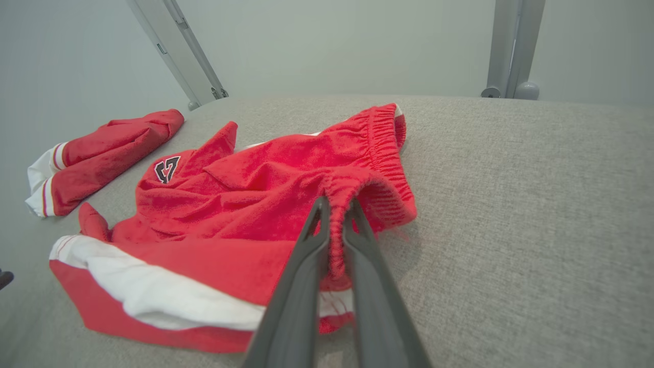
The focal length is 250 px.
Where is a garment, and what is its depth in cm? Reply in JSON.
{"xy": [75, 167], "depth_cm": 33.5}
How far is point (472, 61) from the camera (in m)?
0.488
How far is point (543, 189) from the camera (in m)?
0.151
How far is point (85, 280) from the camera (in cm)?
17.4
